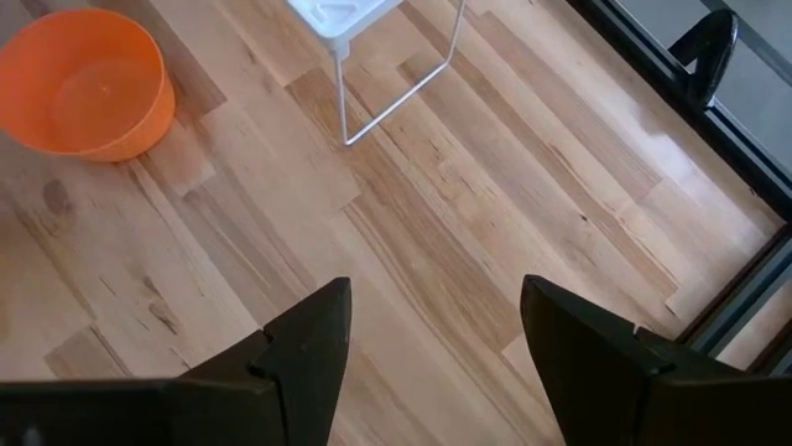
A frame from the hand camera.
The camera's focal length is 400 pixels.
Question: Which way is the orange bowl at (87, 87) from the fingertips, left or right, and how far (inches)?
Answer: Left: 10.9 inches.

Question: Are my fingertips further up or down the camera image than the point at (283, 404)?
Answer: Up.

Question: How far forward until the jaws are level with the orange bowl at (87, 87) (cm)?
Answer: 25.5 centimeters.

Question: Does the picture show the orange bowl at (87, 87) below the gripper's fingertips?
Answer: No.

